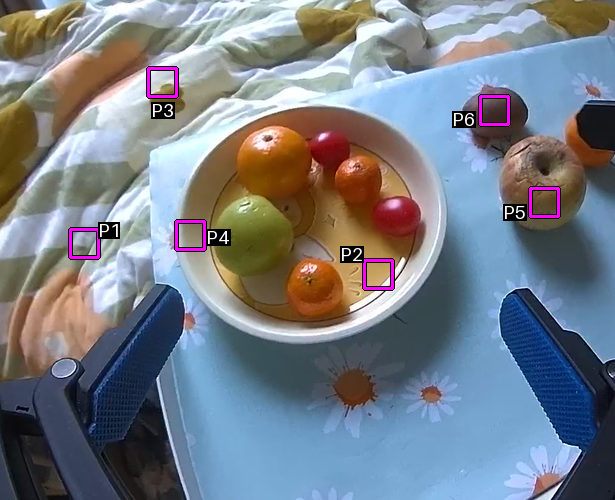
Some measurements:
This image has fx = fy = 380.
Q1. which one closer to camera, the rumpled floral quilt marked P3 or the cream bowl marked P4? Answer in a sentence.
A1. Of the cream bowl marked P4 and the rumpled floral quilt marked P3, the one nearer the lens is the cream bowl.

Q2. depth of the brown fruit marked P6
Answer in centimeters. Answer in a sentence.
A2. Seen from the camera, the brown fruit marked P6 lies at a depth of 29.0cm.

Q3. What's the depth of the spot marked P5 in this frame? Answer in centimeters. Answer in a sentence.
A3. Seen from the camera, the spot marked P5 lies at a depth of 22.5cm.

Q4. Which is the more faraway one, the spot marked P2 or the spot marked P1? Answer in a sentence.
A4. When the spot marked P2 and the spot marked P1 are compared by camera distance, the farther is the spot marked P1.

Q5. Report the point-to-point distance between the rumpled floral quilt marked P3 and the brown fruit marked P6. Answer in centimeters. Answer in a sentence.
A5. The distance of the rumpled floral quilt marked P3 from the brown fruit marked P6 is about 58.2cm.

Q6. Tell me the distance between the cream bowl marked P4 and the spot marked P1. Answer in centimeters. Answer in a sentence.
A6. Going straight from the cream bowl marked P4 to the spot marked P1 covers 40.2cm.

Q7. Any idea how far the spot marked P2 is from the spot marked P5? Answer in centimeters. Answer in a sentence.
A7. The 3D distance between the spot marked P2 and the spot marked P5 comes to 13.0cm.

